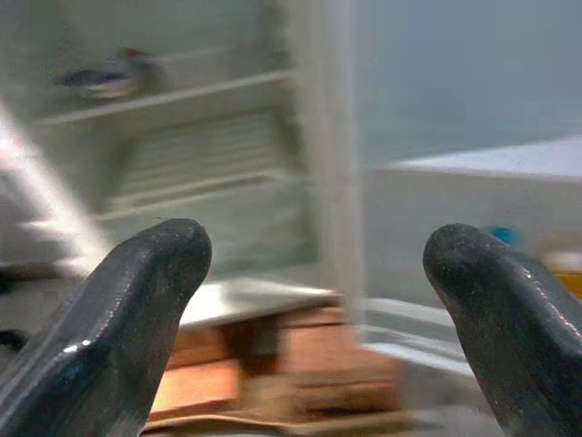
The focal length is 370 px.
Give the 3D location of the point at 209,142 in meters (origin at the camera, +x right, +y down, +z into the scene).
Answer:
(-0.178, -0.156, 0.778)

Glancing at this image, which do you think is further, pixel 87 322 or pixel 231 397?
pixel 231 397

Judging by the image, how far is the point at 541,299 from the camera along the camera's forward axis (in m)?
0.064

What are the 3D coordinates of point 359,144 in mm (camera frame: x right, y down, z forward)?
(63, -70, 358)

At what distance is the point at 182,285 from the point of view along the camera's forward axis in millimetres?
87

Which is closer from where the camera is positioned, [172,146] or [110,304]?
[110,304]

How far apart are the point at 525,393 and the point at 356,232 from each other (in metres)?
0.370

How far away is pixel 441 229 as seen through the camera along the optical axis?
99mm

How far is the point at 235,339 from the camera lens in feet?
2.679

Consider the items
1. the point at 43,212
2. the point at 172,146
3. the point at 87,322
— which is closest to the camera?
the point at 87,322

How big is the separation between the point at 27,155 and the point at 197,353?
0.519 meters

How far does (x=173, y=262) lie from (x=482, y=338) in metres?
0.069

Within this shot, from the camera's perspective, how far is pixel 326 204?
1.672ft

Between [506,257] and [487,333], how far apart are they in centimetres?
1.7

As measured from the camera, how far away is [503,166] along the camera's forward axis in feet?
1.127

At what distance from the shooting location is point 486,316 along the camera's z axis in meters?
0.078

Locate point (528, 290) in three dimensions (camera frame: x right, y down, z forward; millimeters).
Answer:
(42, 13, 66)

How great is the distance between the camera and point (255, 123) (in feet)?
2.667

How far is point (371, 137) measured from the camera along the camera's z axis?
0.356 metres

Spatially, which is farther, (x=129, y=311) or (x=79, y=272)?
(x=79, y=272)

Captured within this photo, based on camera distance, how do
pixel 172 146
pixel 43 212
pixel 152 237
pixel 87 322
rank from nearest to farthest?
pixel 87 322 → pixel 152 237 → pixel 43 212 → pixel 172 146

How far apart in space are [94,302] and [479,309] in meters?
0.077

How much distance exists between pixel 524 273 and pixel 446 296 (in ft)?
0.088
